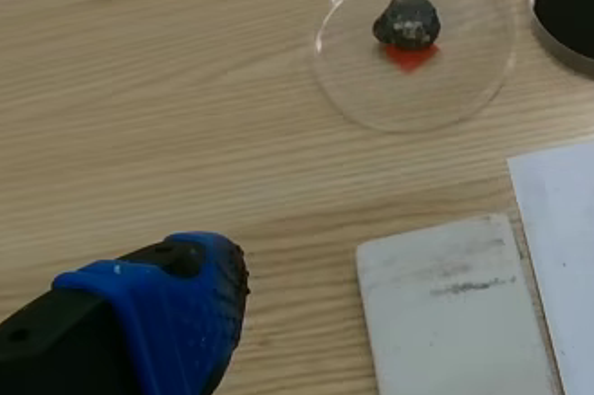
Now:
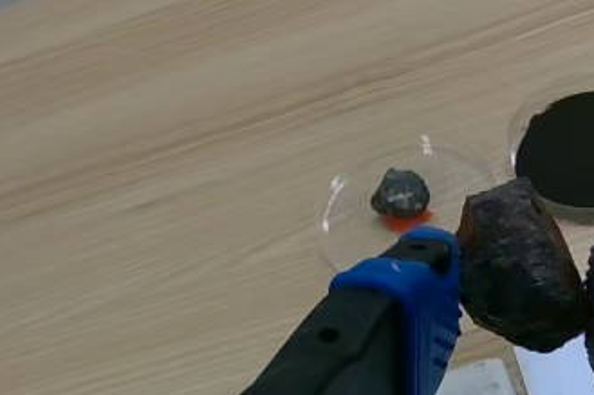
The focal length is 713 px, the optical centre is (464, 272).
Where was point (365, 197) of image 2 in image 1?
[366, 20]
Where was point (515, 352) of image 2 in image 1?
[519, 208]
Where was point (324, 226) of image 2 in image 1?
[317, 47]
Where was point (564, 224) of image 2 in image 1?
[579, 78]
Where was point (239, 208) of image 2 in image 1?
[218, 16]
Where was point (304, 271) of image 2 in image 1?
[292, 96]
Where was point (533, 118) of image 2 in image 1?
out of view
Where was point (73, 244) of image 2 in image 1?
[19, 34]
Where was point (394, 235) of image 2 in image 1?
[395, 68]
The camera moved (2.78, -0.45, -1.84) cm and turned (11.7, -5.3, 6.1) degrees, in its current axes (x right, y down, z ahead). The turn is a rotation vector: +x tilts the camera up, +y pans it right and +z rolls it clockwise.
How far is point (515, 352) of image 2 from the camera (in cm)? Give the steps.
In image 1: (519, 208)
Lens distortion: small
Without the rotation = (519, 208) rotated by (-11.7, 5.3, -6.1) degrees = (587, 345)
Parallax in x = 587 − 515 = 72 px
Pixels from centre = 587 − 464 = 123 px
Depth = (focal length × move right − pixels from centre × move ahead) / parallax = (713 × 2.78 − 123 × (-1.84)) / 72 = (1982.14 − (-226.32)) / 72 = 2208.46 / 72 = 30.7 cm
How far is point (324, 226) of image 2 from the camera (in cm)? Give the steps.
In image 1: (317, 47)
Lens distortion: small
Without the rotation = (317, 47) rotated by (-11.7, 5.3, -6.1) degrees = (375, 214)
Parallax in x = 375 − 324 = 51 px
Pixels from centre = 375 − 464 = -89 px
Depth = (focal length × move right − pixels from centre × move ahead) / parallax = (713 × 2.78 − (-89) × (-1.84)) / 51 = (1982.14 − 163.76) / 51 = 1818.38 / 51 = 35.7 cm
